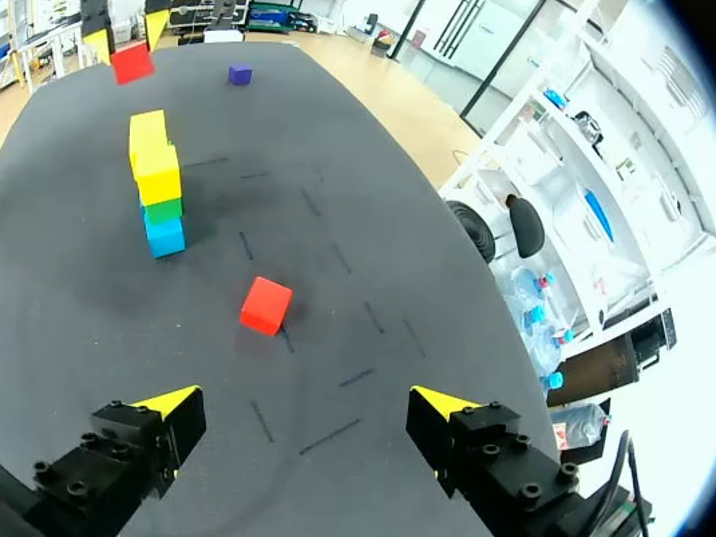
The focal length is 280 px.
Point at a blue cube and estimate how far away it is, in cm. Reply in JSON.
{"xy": [166, 240], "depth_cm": 20.9}
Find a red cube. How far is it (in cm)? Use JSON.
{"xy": [264, 308], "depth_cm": 20.2}
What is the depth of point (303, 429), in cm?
20.0
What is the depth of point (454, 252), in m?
0.33
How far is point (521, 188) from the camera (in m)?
1.00
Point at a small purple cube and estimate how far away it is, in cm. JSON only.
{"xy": [241, 72], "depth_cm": 35.3}
